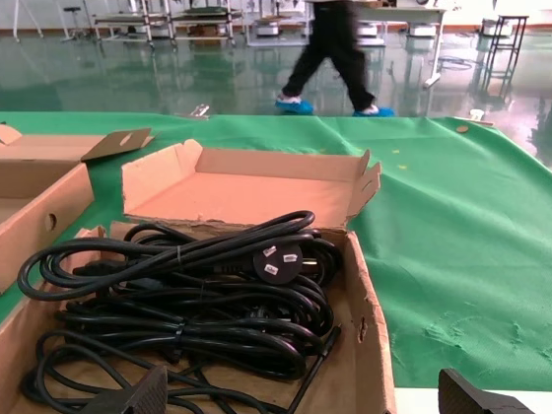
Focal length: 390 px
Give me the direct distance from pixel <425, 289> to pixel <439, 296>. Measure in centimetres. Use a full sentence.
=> The distance of pixel <425, 289> from pixel <439, 296> is about 1.3 cm.
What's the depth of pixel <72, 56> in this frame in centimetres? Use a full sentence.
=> From the viewpoint of this photo, pixel <72, 56> is 421.8 cm away.
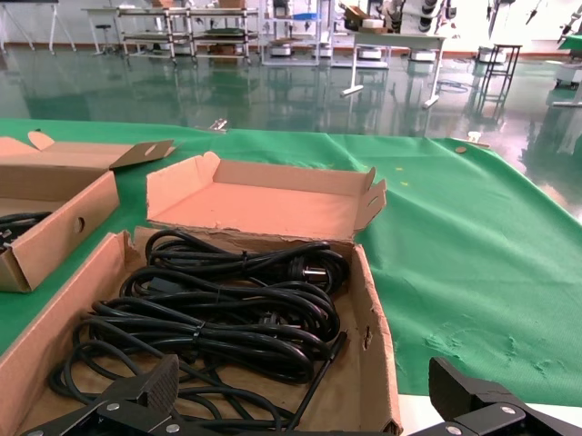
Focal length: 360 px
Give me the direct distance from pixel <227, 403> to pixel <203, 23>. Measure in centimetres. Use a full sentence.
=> The distance of pixel <227, 403> from pixel <203, 23> is about 502.1 cm.
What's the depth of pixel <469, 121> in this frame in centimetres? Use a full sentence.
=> From the viewpoint of this photo, pixel <469, 121> is 278.9 cm away.
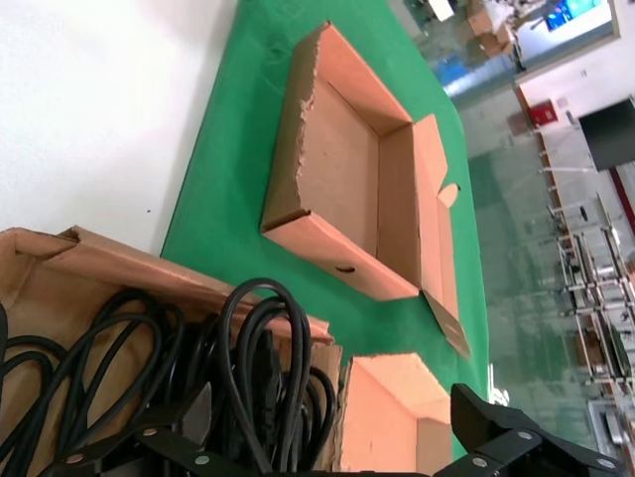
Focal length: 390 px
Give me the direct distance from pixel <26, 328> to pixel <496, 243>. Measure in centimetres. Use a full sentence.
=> The distance of pixel <26, 328> from pixel <496, 243> is about 334.8 cm.
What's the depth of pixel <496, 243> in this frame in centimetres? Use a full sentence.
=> From the viewpoint of this photo, pixel <496, 243> is 313.6 cm away.
